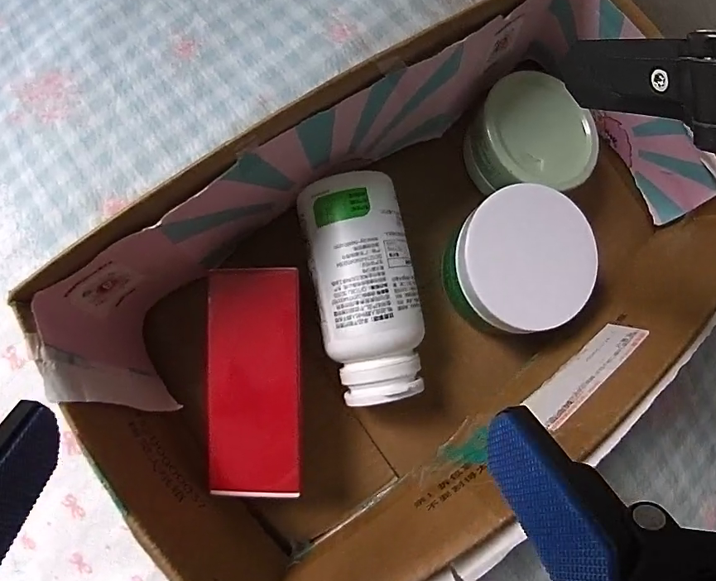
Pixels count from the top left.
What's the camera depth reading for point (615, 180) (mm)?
286
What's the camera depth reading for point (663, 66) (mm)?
94
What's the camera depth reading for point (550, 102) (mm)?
250
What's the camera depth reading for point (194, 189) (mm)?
183
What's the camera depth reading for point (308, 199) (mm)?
235
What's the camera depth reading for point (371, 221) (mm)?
229
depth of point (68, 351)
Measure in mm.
175
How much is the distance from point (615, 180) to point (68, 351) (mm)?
309
